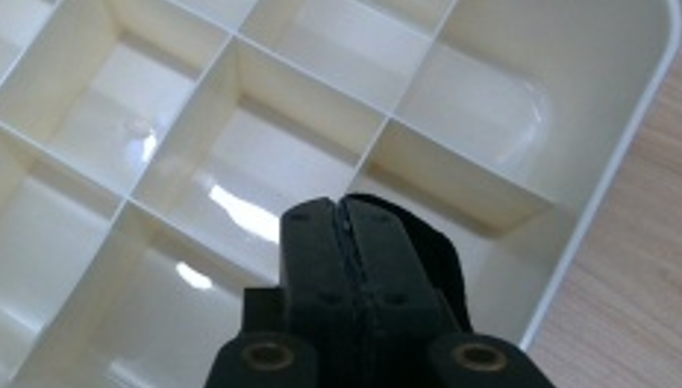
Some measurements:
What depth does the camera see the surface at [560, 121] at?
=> around 24.9 cm
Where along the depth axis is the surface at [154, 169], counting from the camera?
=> around 19.7 cm
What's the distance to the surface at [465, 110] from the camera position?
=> around 25.4 cm
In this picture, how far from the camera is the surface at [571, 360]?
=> around 23.5 cm
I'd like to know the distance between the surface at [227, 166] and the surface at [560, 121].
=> around 12.6 cm
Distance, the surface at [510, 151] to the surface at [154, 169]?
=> around 13.4 cm
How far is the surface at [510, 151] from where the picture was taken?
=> around 25.0 cm
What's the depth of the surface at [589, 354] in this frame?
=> around 23.6 cm
